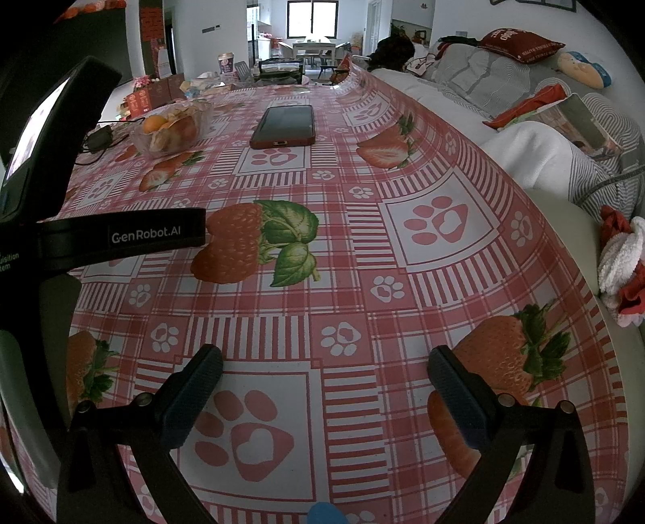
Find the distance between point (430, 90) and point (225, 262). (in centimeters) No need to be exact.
Around 159 centimeters.
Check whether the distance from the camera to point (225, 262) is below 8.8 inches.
Yes.
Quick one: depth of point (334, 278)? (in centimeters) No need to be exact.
Around 14 centimeters.
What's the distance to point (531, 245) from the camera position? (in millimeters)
Around 100 millimeters.
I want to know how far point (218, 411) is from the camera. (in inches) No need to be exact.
Around 4 inches.
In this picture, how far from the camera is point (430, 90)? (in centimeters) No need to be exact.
Around 108 centimeters.
